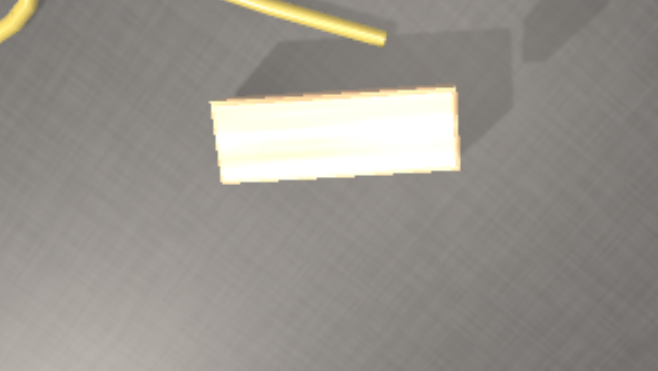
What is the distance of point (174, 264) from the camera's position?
0.782 ft

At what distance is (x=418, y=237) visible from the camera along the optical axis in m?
0.224

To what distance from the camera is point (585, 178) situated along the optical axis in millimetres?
212

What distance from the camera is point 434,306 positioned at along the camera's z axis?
0.747ft

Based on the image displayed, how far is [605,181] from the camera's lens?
21.1 cm
